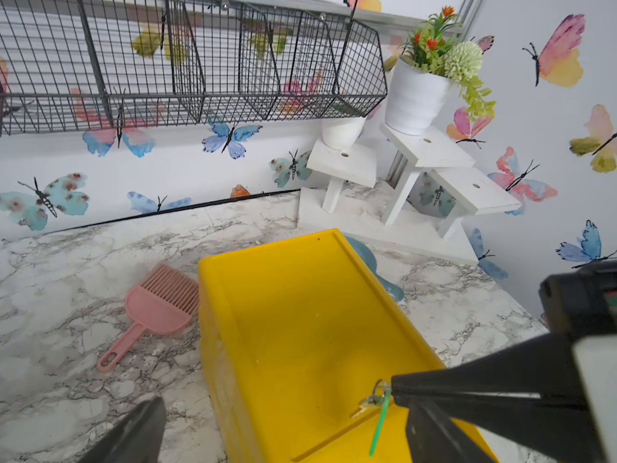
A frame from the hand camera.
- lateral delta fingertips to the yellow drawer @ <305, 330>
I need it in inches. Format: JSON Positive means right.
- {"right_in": 0.8}
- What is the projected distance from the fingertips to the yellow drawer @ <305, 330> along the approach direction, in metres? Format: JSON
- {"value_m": 0.153}
